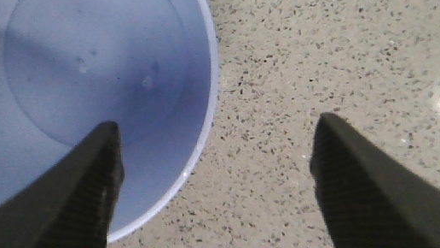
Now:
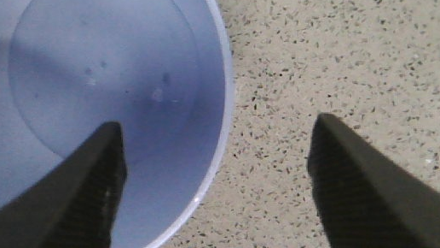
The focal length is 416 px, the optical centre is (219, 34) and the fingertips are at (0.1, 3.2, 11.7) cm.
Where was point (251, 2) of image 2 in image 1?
out of view
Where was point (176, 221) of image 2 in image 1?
[165, 196]
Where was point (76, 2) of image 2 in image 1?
out of view
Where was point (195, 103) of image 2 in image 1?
[184, 89]
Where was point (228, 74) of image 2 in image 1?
[214, 62]
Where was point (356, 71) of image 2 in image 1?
[335, 56]
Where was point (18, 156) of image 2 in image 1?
[14, 140]
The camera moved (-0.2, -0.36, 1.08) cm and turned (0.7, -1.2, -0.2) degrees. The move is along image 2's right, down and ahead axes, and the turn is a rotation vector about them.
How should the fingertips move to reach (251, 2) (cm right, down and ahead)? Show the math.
Match in image 1: out of view, so can't triangulate
Depth by eye: about 22.0 cm
Right of the camera = (x - centre x) * depth / focal length = (251 - 219) * 22.0 / 416 = 1.7 cm
Down from the camera = (y - centre y) * depth / focal length = (2 - 34) * 22.0 / 416 = -1.7 cm
From the fingertips = (right, down, depth) - fingertips = (1.7, -1.7, 22.0) - (0.1, 3.2, 11.7) = (1.6, -4.9, 10.3) cm
Is that point where the fingertips would close? no
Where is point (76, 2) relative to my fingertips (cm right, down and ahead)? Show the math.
Match in image 1: out of view, so can't triangulate
Depth by eye: about 22.7 cm
Right of the camera = (x - centre x) * depth / focal length = (76 - 219) * 22.7 / 416 = -7.8 cm
Down from the camera = (y - centre y) * depth / focal length = (2 - 34) * 22.7 / 416 = -1.7 cm
From the fingertips = (right, down, depth) - fingertips = (-7.8, -1.7, 22.7) - (0.1, 3.2, 11.7) = (-7.9, -4.9, 11.0) cm
Is that point where the fingertips would close? no
